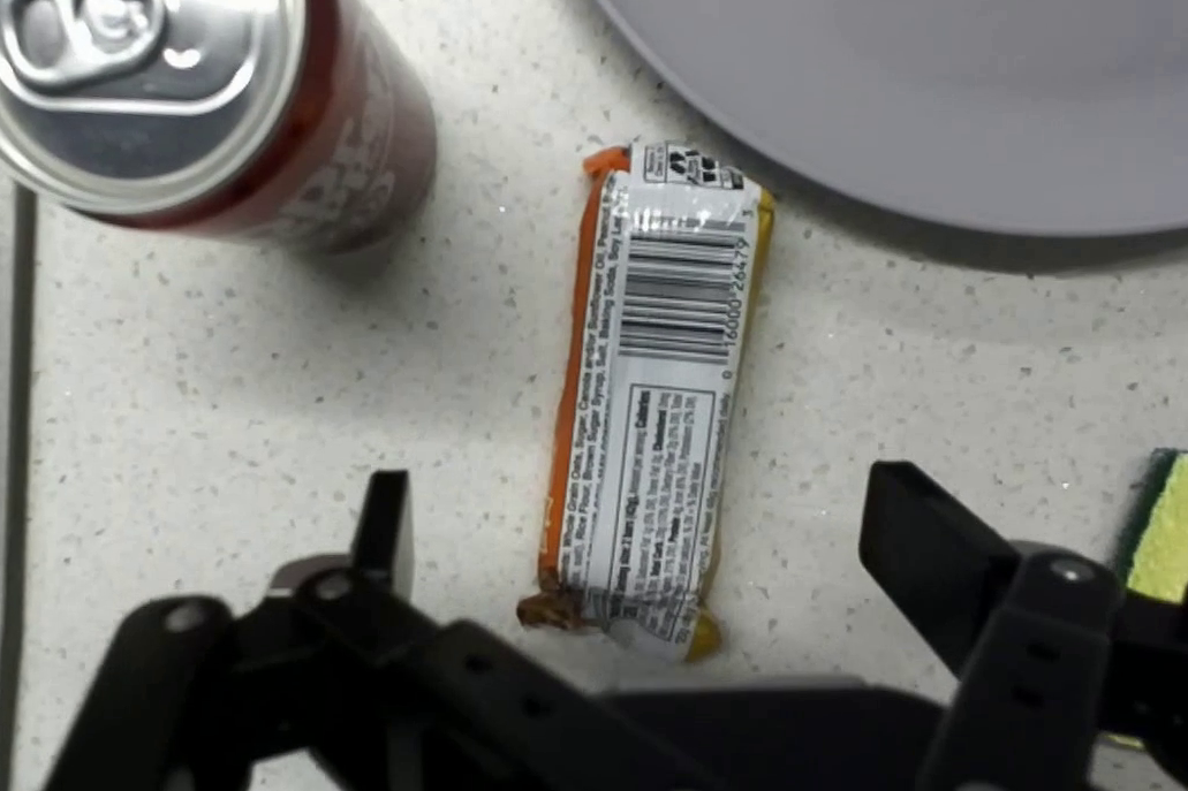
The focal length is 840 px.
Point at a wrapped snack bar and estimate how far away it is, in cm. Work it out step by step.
Location: (657, 402)
Endpoints: (617, 639), (690, 145)
Apparent span = √((690 - 617)² + (639 - 145)²) = 499 px
Real span ≈ 11.8 cm
Distance = focal length × real span / apparent span = 840 × 11.8 / 499 = 19.9 cm
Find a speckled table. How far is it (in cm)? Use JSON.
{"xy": [252, 402], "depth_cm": 22.8}
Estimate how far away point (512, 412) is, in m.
0.221
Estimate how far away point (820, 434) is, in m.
0.214
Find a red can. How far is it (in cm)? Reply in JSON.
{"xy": [184, 122], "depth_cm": 11.6}
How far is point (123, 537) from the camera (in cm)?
23.7
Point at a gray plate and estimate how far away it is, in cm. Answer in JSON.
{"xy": [945, 104], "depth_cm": 19.6}
